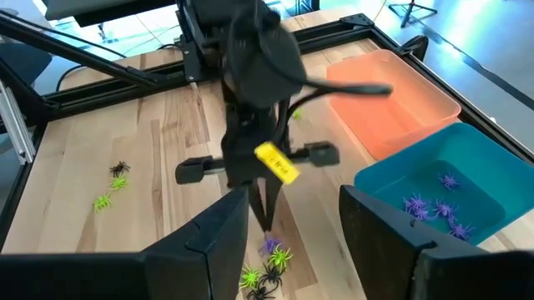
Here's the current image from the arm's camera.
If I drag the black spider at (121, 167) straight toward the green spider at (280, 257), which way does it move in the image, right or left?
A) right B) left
A
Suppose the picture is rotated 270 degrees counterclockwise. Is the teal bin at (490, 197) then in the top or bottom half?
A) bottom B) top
A
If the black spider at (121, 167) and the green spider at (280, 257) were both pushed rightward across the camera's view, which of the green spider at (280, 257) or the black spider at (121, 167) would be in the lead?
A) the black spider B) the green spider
B
